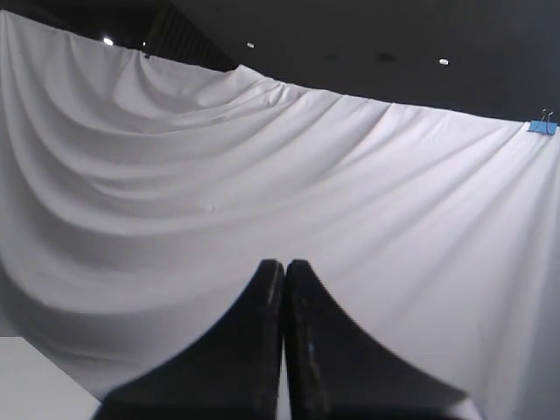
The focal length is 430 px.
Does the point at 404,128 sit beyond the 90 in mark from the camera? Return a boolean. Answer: false
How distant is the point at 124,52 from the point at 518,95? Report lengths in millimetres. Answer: 2436 mm or so.
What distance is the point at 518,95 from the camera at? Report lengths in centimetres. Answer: The camera is 275.9 cm from the point at 518,95.
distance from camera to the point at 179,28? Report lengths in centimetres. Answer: Close to 344.4 cm.
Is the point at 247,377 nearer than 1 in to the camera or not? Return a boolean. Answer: false
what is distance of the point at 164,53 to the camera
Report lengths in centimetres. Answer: The point at 164,53 sits about 339.7 cm away.
